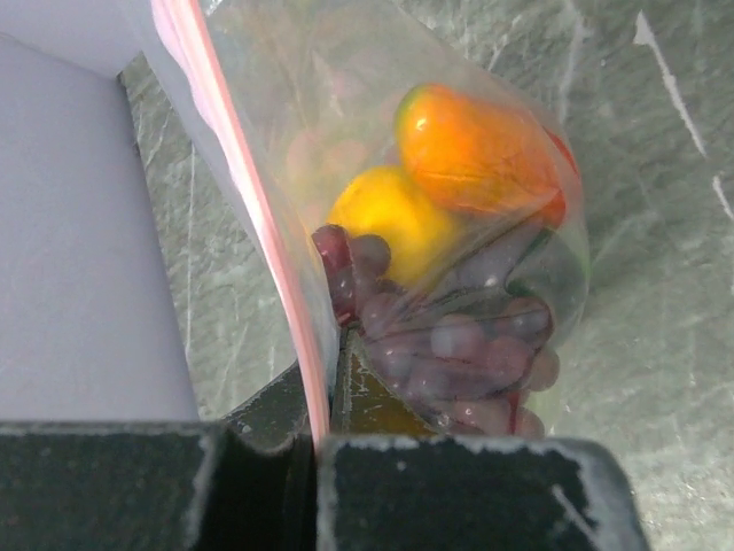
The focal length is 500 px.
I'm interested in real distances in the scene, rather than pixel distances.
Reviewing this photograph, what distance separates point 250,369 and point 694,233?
1.278 feet

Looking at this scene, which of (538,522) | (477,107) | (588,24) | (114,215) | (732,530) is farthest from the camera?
(114,215)

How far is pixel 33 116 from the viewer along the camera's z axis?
532 millimetres

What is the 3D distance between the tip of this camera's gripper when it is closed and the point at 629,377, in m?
0.247

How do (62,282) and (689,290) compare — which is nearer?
(689,290)

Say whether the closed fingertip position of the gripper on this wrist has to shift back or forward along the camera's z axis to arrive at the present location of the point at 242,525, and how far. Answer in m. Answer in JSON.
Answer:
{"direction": "back", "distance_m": 0.108}

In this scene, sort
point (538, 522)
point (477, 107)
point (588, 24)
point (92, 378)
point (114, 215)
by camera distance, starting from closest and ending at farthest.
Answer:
point (538, 522), point (477, 107), point (588, 24), point (92, 378), point (114, 215)

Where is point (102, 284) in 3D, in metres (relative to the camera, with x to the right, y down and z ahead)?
(-0.286, 0.009, 0.528)

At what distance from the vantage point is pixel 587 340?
1.080 feet

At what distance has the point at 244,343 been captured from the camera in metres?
0.500

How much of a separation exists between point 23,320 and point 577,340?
47.9 centimetres

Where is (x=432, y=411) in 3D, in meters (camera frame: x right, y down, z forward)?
(0.023, 0.048, 0.173)

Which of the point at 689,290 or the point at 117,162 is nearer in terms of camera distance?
the point at 689,290

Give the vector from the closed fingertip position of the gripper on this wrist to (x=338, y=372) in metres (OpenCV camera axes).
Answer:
(0.002, 0.002, -0.044)

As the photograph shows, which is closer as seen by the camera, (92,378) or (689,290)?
(689,290)

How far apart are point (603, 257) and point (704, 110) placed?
0.102m

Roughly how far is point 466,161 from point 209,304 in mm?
390

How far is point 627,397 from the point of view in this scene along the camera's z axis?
1.039 feet

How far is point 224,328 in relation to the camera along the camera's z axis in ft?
1.691

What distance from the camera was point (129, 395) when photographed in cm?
50.9

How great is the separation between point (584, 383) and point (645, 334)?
0.164 feet

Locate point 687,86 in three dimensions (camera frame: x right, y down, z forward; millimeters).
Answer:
(194, -114, 299)

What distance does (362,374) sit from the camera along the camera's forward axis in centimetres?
10.3

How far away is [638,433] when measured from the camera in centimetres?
31.4

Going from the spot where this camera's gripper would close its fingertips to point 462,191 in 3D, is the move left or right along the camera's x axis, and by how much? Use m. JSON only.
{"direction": "right", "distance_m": 0.049}

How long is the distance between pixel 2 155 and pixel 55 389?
0.243 meters

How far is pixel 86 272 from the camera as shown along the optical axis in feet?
1.700
